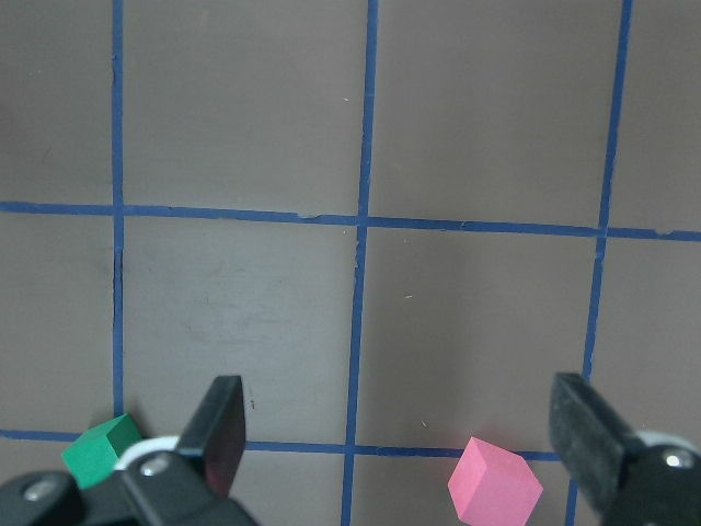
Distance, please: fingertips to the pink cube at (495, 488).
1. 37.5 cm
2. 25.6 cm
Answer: 1
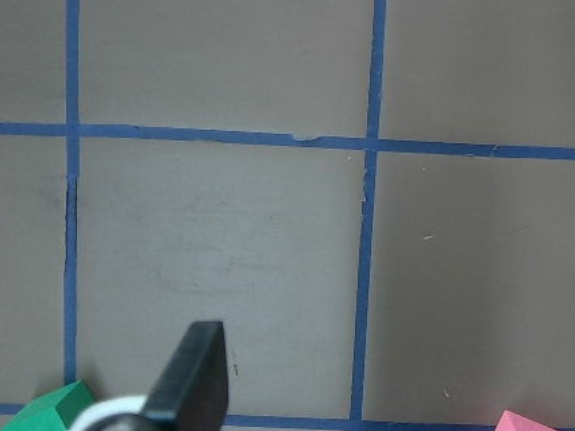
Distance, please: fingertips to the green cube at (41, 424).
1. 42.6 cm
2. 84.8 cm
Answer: 1
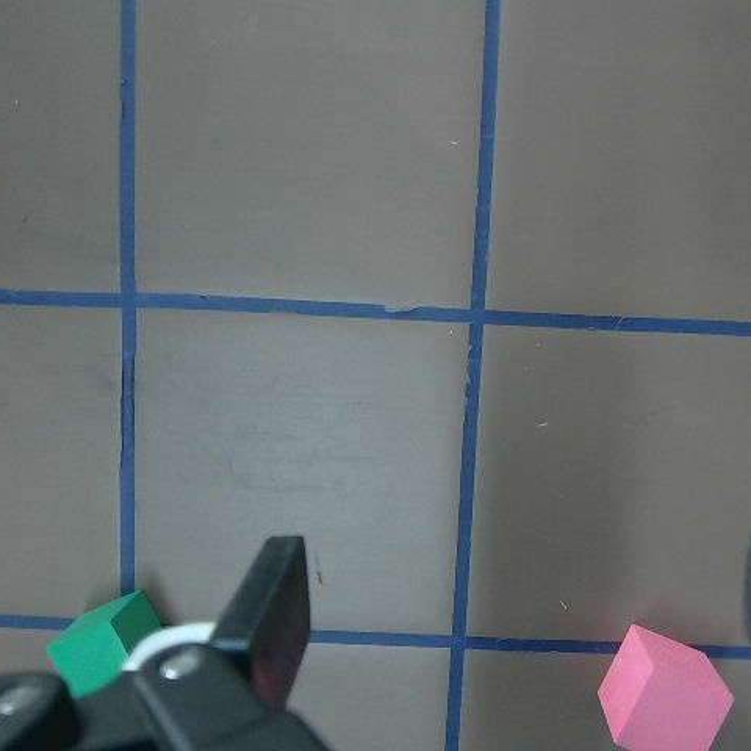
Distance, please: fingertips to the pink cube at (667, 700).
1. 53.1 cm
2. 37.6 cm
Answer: 2
